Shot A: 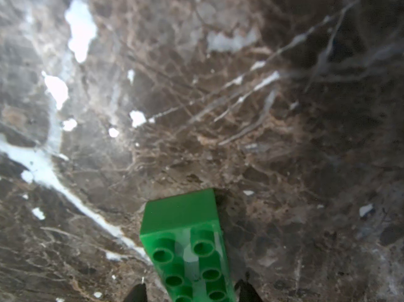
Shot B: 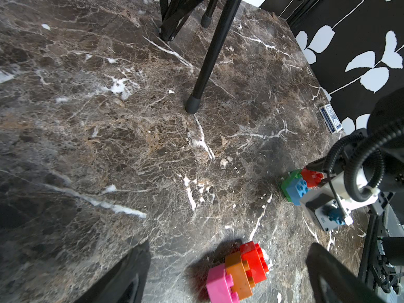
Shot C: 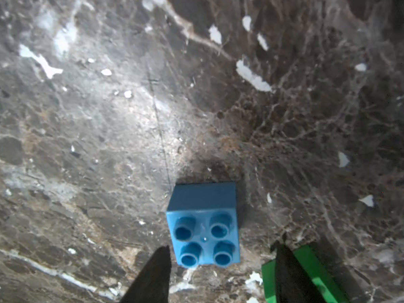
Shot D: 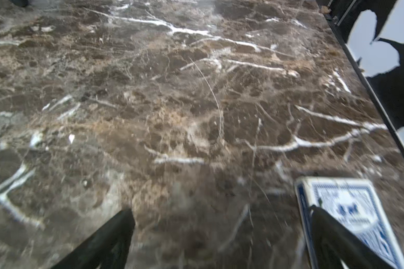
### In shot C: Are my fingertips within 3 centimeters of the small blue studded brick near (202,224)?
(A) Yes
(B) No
A

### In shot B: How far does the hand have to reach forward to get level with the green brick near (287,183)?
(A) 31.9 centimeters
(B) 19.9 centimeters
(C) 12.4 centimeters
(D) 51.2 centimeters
B

